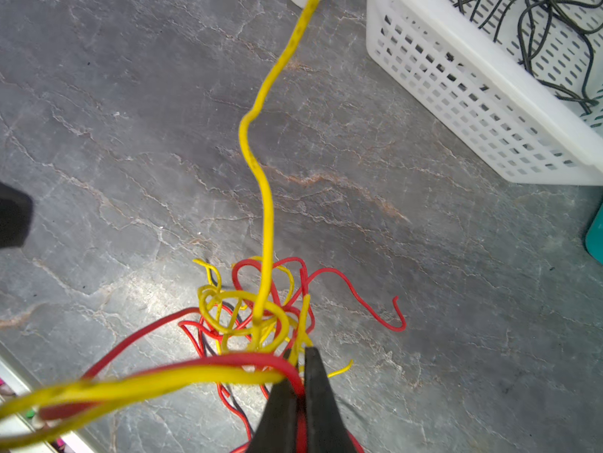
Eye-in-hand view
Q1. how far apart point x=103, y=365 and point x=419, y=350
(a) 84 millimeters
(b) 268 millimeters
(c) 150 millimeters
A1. b

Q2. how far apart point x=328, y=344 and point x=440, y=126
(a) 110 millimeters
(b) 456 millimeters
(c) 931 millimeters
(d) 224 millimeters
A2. d

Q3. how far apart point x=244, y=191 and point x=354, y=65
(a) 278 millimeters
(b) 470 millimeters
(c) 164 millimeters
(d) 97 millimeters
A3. c

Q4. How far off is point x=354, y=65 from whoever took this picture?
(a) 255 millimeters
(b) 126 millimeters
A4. a

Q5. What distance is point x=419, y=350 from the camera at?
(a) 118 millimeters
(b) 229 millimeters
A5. b

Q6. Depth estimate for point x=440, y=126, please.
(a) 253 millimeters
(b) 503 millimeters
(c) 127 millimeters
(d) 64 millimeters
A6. a

